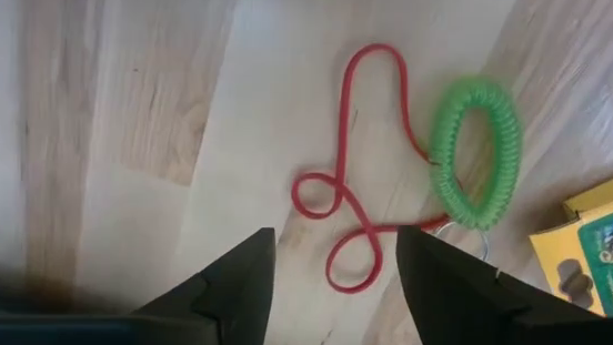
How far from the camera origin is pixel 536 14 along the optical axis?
122 mm

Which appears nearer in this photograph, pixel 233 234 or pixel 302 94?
pixel 302 94

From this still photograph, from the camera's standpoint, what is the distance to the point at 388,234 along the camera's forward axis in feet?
0.525

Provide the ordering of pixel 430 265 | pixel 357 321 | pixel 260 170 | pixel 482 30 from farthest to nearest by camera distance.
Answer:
pixel 357 321
pixel 260 170
pixel 482 30
pixel 430 265

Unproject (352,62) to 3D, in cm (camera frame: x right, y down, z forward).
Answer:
(1.7, -3.9, 13.0)

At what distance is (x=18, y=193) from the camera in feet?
0.516

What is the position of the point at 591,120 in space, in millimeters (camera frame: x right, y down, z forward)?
(109, -20, 136)

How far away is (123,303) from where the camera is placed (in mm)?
181

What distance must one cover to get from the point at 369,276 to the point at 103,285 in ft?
0.430

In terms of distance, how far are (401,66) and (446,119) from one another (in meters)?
0.026

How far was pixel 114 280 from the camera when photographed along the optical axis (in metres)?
0.176

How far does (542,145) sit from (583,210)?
0.104 ft

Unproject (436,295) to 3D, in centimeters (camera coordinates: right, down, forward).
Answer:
(3.0, 2.8, 8.0)

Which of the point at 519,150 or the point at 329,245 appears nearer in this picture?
the point at 519,150

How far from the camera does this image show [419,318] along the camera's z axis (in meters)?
0.090

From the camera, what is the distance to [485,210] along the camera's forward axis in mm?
146

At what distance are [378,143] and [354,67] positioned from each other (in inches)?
1.23

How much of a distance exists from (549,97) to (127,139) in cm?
16.4

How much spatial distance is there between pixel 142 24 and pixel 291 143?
0.224 feet

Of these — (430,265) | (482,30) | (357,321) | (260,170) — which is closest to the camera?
(430,265)

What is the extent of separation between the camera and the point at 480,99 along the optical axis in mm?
132

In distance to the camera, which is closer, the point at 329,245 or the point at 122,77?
the point at 122,77

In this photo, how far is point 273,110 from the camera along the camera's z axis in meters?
0.139
